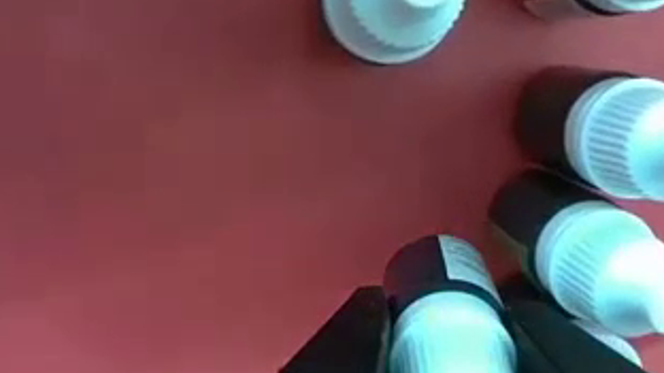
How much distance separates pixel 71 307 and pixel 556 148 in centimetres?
9.1

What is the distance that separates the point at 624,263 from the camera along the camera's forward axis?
0.091m

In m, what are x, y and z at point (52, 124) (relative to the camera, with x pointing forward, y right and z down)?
(0.123, -0.048, -0.011)

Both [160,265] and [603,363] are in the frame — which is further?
[160,265]

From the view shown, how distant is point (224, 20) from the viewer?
0.399ft

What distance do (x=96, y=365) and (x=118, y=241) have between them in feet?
0.081

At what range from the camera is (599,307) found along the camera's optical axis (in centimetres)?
9.2

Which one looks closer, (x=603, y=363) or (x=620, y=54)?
(x=603, y=363)

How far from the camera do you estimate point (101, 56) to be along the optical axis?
12.2cm

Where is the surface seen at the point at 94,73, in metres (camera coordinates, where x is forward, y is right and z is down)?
(0.122, -0.040, -0.019)

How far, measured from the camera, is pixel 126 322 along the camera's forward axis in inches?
5.18

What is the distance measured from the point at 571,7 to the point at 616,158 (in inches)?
1.17

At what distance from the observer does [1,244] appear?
0.417ft

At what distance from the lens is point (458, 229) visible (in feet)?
0.434

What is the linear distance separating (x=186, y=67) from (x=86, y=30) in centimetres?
1.7

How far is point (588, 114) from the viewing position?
0.098 m

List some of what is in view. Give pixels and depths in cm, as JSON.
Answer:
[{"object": "pale cap", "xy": [452, 371], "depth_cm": 8.3}]
